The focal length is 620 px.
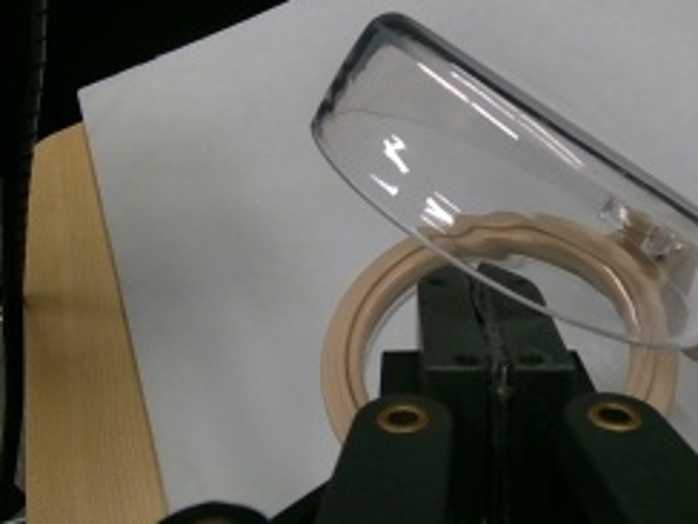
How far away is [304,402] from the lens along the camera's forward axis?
0.251m

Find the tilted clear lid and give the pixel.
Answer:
(487, 199)

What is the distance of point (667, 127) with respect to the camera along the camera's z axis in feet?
0.952

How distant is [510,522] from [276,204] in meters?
0.271

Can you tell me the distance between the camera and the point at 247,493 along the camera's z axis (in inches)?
9.18

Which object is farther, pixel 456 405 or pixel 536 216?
pixel 536 216

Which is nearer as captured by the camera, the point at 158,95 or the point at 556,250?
the point at 556,250

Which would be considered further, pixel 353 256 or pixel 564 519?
pixel 353 256

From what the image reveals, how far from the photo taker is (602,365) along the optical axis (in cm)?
22.4

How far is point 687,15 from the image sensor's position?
0.342 m

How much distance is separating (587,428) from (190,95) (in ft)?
1.309

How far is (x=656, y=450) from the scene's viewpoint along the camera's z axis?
59mm

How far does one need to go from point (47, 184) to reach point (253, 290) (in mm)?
188

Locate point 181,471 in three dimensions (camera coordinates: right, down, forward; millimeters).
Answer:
(-64, 81, 247)

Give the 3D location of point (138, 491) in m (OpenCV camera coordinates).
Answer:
(-0.080, 0.089, 0.249)

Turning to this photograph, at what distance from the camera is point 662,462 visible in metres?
0.057

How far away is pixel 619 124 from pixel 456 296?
0.813ft

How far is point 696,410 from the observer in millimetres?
202
